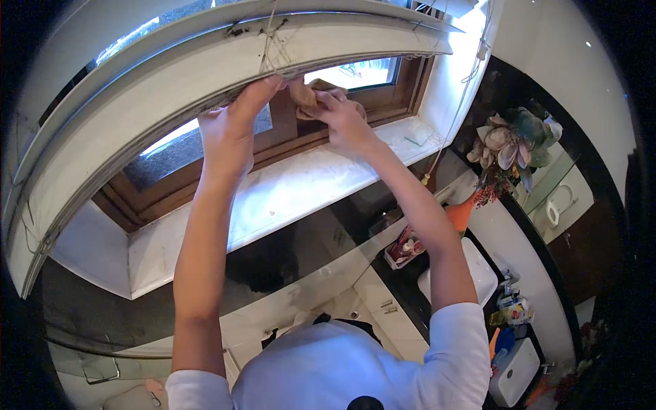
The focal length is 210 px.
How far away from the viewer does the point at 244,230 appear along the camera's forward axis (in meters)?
0.29

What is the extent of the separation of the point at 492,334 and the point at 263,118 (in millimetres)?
1563

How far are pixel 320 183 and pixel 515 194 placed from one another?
6.671 ft

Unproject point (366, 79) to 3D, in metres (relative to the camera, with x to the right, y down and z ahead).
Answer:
(0.183, -0.503, 0.745)

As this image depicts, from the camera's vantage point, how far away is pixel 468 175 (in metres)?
0.95

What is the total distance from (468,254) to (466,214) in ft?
0.79

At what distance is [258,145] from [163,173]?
169 millimetres

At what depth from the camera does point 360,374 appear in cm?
18.1

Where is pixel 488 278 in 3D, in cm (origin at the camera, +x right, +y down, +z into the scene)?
(90.1, 41.8, 80.8)

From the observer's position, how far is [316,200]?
32.7 centimetres

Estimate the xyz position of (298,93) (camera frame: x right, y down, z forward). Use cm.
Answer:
(-3.4, -15.5, 26.9)

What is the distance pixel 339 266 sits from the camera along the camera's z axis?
1.72 m

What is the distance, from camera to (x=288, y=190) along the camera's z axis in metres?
0.34

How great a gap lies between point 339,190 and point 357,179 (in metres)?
0.04

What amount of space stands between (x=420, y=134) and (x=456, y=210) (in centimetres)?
66.8

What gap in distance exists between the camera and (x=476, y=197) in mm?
570

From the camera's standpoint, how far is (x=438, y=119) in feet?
1.43

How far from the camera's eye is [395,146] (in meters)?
0.41
